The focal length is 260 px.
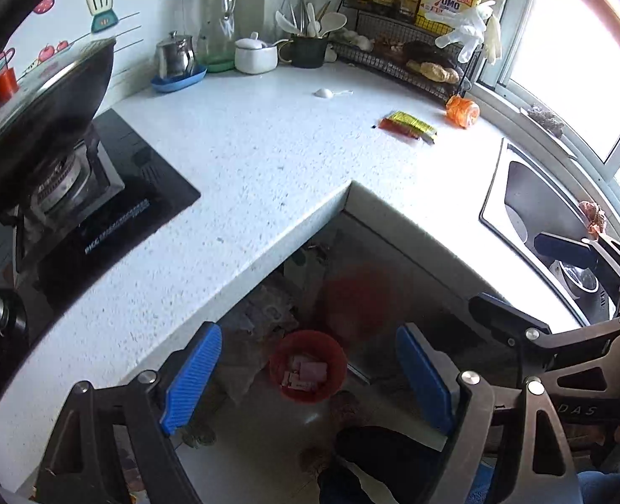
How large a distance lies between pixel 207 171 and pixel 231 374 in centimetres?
64.5

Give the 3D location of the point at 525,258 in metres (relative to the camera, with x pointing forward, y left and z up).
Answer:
(0.250, -0.284, -0.009)

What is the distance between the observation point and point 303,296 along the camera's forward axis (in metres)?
0.653

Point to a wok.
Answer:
(41,126)

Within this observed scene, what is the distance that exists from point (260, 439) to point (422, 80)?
1.174 m

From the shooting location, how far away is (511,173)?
0.463 metres

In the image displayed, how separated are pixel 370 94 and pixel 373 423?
3.327ft

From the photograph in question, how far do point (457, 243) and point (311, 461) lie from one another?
84.8 cm

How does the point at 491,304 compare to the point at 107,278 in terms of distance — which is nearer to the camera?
the point at 491,304

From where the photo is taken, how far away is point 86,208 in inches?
8.54

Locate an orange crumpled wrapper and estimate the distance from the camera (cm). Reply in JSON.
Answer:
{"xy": [463, 111], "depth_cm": 39.5}

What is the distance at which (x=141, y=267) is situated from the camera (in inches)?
7.91

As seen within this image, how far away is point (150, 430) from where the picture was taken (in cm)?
4.6

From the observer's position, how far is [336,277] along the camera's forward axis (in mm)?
480

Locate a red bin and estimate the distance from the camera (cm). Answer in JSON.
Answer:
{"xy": [307, 364], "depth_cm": 82.7}

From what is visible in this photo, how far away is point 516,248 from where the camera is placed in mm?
256

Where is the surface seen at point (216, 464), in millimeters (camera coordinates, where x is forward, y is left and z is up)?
(638, 329, -757)

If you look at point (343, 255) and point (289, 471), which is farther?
point (289, 471)

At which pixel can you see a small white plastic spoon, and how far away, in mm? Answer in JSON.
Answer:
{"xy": [328, 93], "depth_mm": 403}

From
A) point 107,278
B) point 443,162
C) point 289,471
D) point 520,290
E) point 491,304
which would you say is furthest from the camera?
point 289,471

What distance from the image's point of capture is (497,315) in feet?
0.335
